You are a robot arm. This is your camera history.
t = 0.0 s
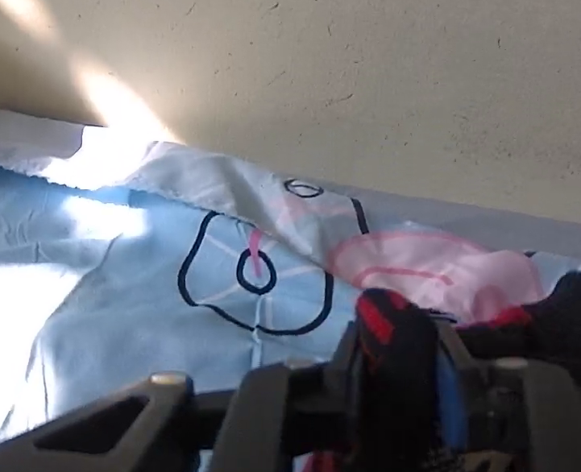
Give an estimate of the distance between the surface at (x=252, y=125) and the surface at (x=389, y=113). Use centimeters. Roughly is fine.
roughly 8 cm
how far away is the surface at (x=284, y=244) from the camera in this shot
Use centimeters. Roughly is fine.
roughly 29 cm
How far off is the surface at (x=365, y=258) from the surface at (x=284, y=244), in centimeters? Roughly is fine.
roughly 4 cm
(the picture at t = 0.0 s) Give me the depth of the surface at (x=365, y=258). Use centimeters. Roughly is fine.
roughly 30 cm
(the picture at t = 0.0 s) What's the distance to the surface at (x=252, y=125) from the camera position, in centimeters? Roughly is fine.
roughly 36 cm
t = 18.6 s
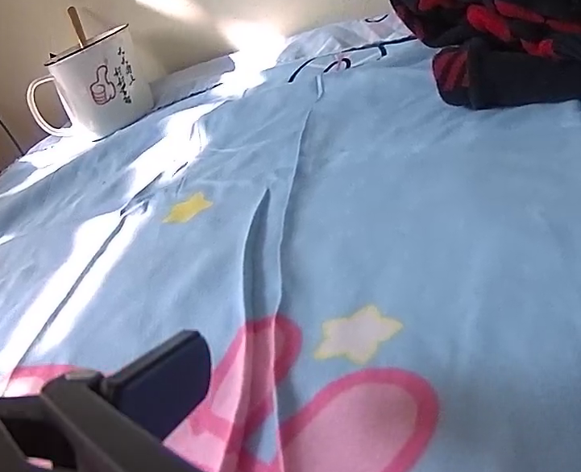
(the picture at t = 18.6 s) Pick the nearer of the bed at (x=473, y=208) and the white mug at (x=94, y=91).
the bed
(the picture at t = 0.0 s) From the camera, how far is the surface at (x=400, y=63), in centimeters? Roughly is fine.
roughly 32 cm
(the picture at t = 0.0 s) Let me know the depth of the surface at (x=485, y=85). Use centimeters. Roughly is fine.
roughly 32 cm
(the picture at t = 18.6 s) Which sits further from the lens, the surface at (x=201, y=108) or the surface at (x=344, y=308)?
the surface at (x=201, y=108)
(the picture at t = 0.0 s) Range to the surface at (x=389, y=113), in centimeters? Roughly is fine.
roughly 34 cm
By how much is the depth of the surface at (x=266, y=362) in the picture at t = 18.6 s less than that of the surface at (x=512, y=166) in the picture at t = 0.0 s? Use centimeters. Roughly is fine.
16 cm
